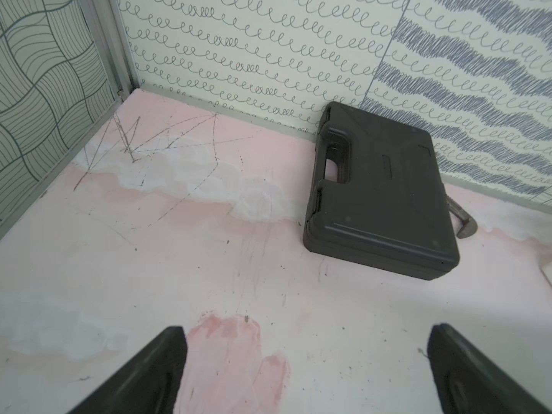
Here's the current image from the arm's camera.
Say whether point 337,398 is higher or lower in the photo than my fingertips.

lower

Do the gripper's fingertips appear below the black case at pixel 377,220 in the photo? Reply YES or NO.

YES

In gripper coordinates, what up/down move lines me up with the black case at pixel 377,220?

down: 3.0 inches

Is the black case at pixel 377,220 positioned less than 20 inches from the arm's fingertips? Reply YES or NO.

YES

